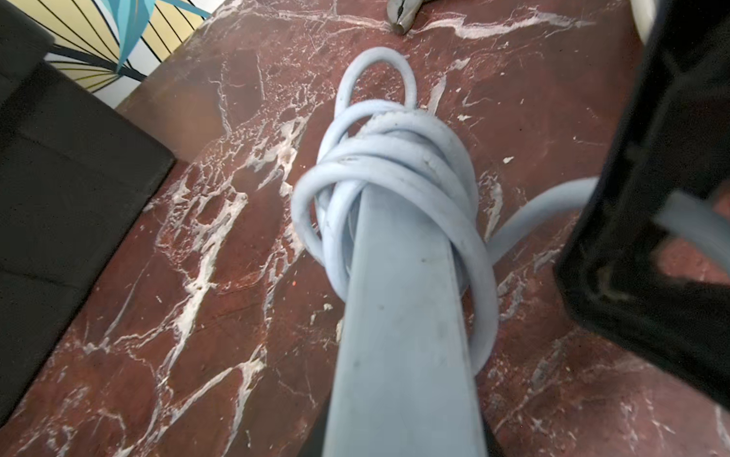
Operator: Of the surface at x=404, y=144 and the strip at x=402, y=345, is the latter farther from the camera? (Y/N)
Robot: N
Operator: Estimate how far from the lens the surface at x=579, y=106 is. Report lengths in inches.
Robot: 6.4 inches, roughly.
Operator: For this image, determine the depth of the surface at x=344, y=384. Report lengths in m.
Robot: It's 0.065 metres away.
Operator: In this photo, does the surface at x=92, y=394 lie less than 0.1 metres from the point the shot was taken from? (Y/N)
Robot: N
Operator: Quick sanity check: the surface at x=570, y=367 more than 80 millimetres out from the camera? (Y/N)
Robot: Y
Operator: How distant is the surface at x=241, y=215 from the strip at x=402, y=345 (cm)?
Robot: The distance is about 20.1 centimetres.
